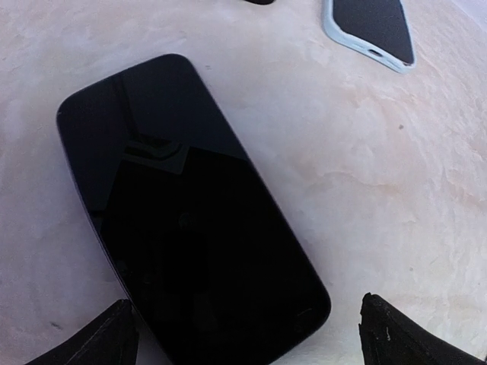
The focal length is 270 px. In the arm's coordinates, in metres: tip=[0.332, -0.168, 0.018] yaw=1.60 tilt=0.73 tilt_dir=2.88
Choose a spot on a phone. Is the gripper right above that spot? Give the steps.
Phone: pixel (214, 268)
Spot straight below the gripper: (246, 315)
Error right in the picture: about -0.012 m
Error up in the picture: about 0.019 m
Picture right, in the arm's axes = (cos(yaw), sin(yaw)) = (cos(1.60), sin(1.60)) = (-0.029, 1.000)
Picture up, in the arm's axes = (-sin(yaw), cos(yaw)) = (-1.000, -0.029)
Move = error right * picture right + error up * picture up = -0.012 * (-0.029, 1.000) + 0.019 * (-1.000, -0.029) = (-0.019, -0.013) m
New position = tip + move = (0.332, -0.168) + (-0.019, -0.013) = (0.313, -0.181) m
Distance to move = sqrt((-0.019)^2 + (-0.013)^2) = 0.023 m
Lined up (within 0.02 m)? 0.023 >= 0.02, so no
